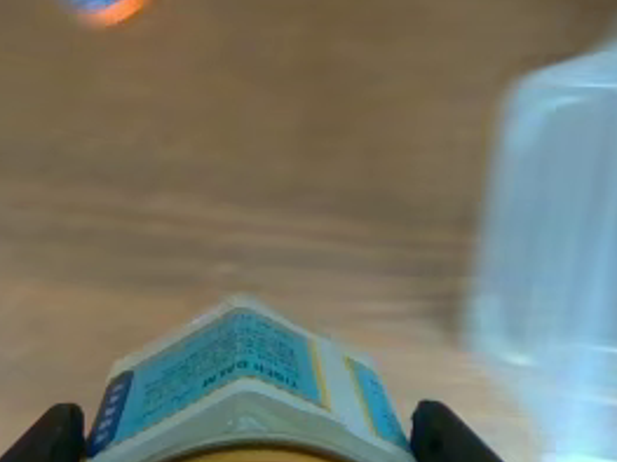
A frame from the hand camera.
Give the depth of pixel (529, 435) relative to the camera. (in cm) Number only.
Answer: 29.1
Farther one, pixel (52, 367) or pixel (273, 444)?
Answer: pixel (52, 367)
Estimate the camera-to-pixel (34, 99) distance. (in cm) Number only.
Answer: 25.3
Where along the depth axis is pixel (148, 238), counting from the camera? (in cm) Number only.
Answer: 26.3
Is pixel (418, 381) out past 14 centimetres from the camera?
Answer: yes
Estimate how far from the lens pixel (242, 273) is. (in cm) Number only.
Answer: 26.9
